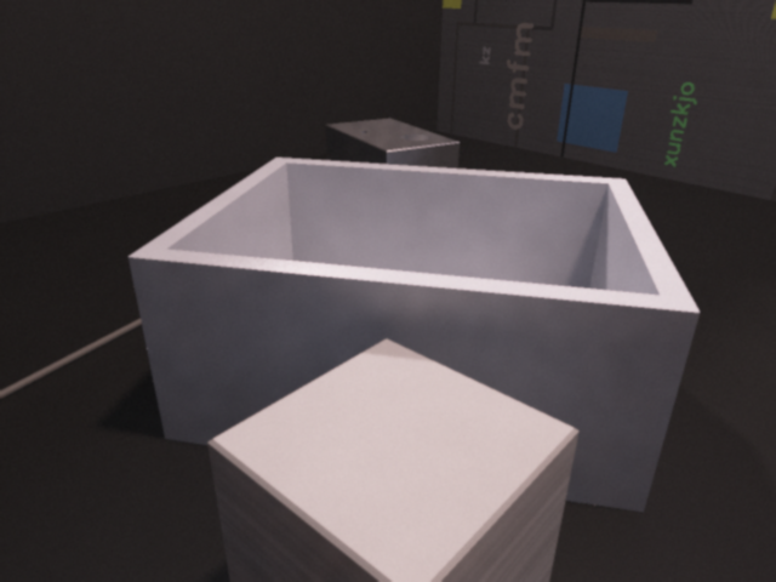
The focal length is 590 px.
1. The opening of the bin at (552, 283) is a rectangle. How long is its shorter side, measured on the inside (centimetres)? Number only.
11.5
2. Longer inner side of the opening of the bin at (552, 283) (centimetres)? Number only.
15.6
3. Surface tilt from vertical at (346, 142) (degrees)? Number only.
1
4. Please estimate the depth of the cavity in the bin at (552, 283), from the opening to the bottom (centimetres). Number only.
6.7
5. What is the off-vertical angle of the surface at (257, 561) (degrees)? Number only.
0
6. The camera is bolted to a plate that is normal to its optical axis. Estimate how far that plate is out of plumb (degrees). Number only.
27
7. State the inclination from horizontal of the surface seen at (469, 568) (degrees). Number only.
90
